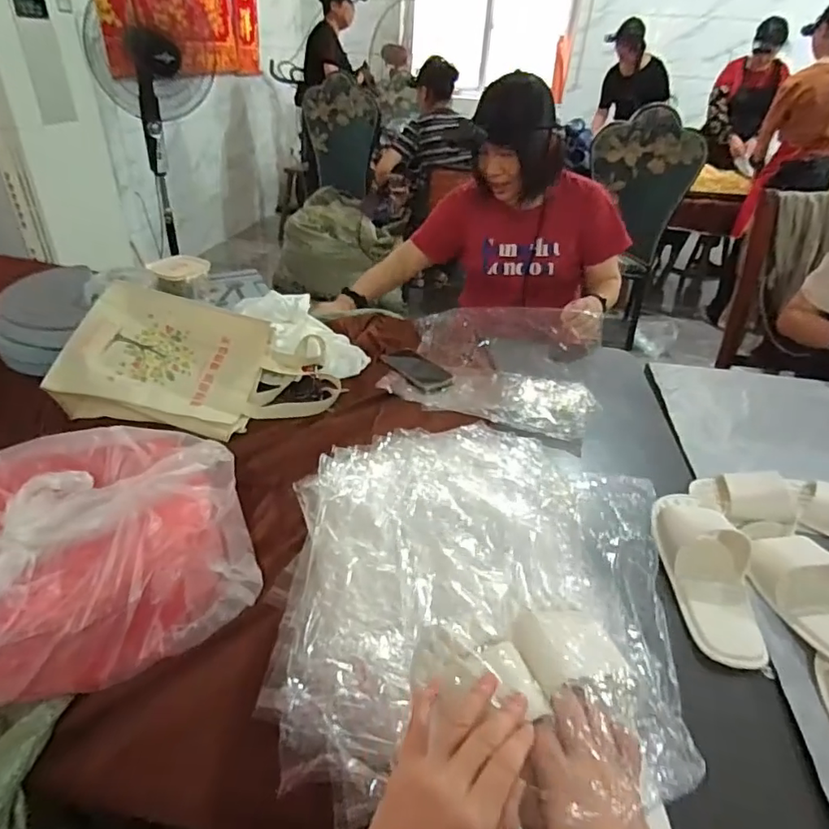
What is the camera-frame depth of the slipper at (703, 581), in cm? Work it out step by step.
Opposite edges: (685, 494), (741, 670)
Actual size across the view ≈ 23.8 cm
Apparent size = √((741 − 685)² + (670 − 494)²) = 185 px
Focal length ≈ 540 px
Depth = focal length × actual size ÷ apparent size = 540 × 23.8 ÷ 185 = 69.5 cm
